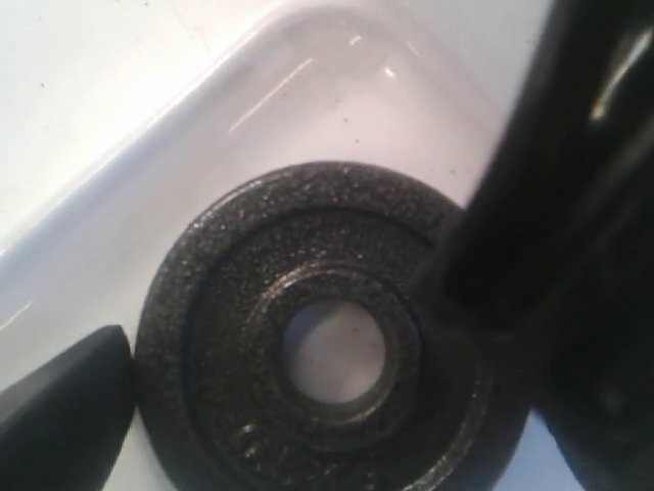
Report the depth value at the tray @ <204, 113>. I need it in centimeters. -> 13.0 centimeters
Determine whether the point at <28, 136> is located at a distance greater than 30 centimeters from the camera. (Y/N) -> N
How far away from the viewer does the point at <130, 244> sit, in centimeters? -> 12.8 centimeters
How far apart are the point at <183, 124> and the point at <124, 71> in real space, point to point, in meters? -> 0.021 meters
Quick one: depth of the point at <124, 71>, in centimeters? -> 13.1 centimeters
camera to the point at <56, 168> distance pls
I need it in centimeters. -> 13.0 centimeters
